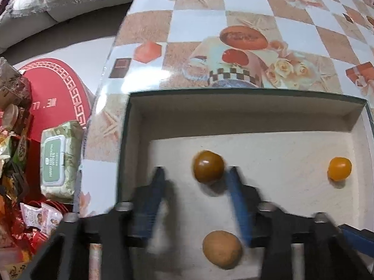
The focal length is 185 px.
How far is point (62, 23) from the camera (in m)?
1.019
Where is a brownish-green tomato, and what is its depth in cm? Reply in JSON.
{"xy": [208, 166], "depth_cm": 11.2}
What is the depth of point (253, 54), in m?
0.174
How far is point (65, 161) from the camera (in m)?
0.272
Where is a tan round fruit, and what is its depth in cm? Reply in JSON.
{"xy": [222, 249], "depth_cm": 9.3}
